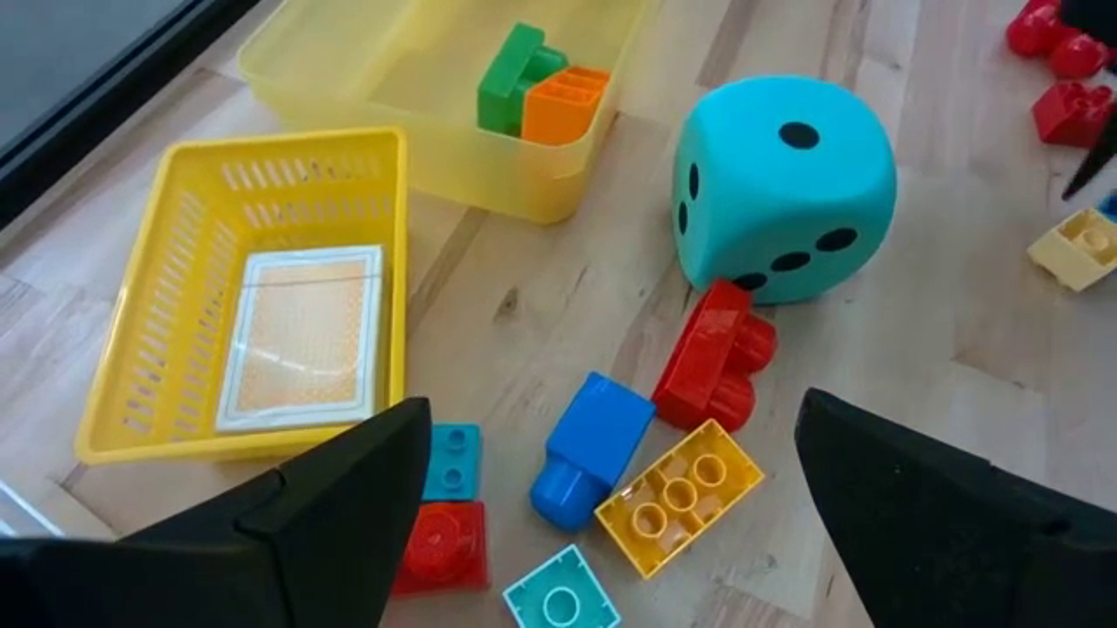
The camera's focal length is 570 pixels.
Do you know how wide the yellow brick @ (688,489) is in mm? -> roughly 31 millimeters
Give me the longest visible dimension of the yellow brick @ (688,489). I need it in mm. -> roughly 64 millimeters
From the camera, how far is the teal die @ (786,164) in mm? -> roughly 231 millimeters
To pick up the teal die @ (786,164), how wide is it across in mm? -> roughly 96 millimeters
Quick one: depth of the blue brick @ (555,599) in mm? -> roughly 207 millimeters
Find the depth of the yellow brick @ (688,489). I need it in mm. -> roughly 226 millimeters
